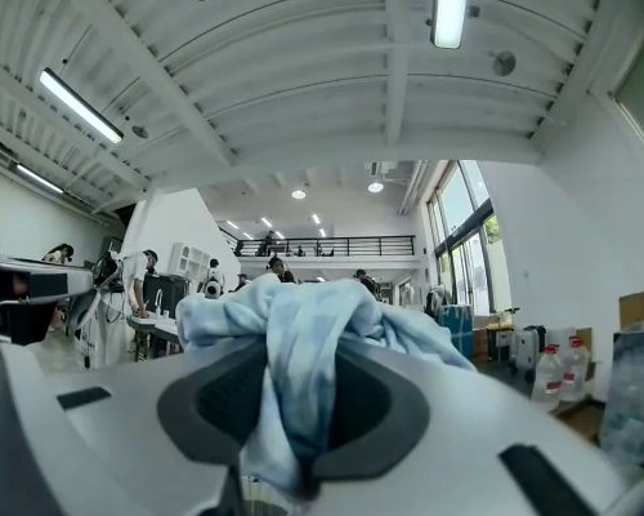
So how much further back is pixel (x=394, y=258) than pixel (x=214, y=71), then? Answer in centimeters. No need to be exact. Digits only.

578

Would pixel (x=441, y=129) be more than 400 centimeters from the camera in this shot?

No

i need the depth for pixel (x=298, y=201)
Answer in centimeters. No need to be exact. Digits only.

702

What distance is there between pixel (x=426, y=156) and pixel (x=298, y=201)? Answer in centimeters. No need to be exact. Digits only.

567

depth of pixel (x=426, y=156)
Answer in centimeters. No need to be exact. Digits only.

182

